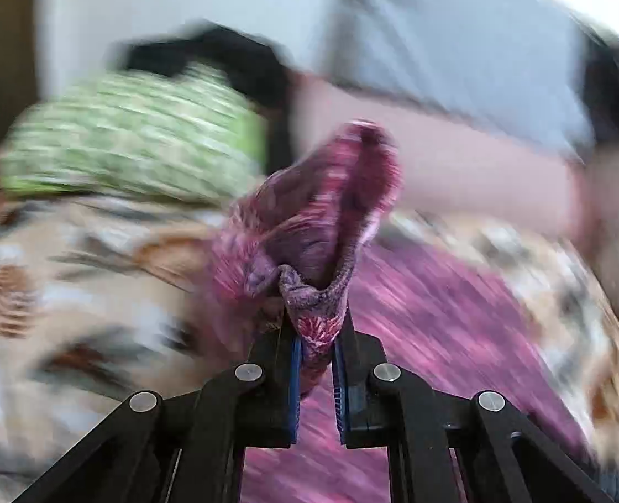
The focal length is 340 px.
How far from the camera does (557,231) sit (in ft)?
1.982

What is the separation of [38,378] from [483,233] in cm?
74.1

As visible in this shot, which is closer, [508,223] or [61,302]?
[61,302]

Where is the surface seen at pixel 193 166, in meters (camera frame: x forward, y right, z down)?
(0.498, -0.182, -0.130)

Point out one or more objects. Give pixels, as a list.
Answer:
- leaf-patterned bedspread (13, 308)

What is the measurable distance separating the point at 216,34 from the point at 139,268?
0.467 metres

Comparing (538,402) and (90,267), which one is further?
(90,267)

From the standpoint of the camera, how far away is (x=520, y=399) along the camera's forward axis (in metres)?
0.315

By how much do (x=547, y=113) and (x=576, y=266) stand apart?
1.172 feet

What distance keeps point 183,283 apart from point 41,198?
371mm

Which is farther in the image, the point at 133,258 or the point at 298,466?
the point at 133,258

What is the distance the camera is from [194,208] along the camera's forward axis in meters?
0.546

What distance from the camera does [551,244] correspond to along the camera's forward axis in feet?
1.963

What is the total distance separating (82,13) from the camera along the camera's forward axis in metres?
0.685

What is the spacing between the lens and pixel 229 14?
2.274ft

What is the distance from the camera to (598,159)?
0.637 meters

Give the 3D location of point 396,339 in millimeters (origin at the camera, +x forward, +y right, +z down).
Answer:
(401, 107, 110)

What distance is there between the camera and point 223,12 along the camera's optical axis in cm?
69.0
